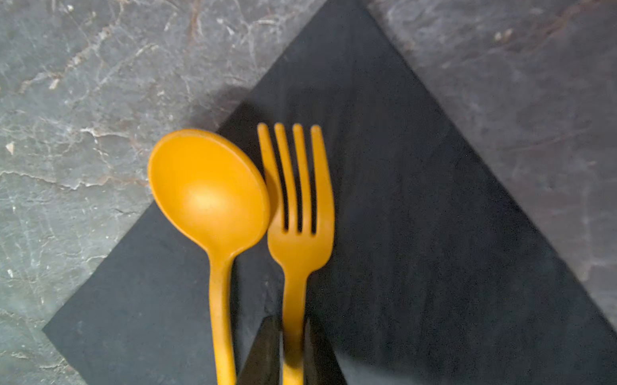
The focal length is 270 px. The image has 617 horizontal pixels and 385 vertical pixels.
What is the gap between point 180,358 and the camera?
0.120 m

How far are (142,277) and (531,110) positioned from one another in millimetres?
147

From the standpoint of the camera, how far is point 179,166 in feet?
0.266

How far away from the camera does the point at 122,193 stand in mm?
107

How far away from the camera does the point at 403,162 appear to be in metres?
0.081

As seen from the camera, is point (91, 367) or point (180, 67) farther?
point (91, 367)

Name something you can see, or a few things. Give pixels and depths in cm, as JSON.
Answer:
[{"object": "orange-yellow spoon", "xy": [208, 197], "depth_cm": 8.6}, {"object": "black paper napkin", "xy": [433, 243], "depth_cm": 8.6}]

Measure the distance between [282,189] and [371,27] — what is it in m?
0.051

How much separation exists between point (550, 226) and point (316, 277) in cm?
7.0

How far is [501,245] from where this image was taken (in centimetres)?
8.2

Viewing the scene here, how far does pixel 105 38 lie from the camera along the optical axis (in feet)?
0.301

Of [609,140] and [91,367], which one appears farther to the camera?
[91,367]

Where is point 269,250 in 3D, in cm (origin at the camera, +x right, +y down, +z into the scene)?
(-1.4, 1.9, 9.2)

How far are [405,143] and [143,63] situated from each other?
9.3 cm

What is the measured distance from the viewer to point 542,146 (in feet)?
0.248

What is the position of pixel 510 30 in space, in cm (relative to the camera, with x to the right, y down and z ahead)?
(5.1, -3.9, 7.0)

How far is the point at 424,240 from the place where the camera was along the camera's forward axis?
0.282ft

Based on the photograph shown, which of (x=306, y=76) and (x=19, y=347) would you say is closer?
(x=306, y=76)
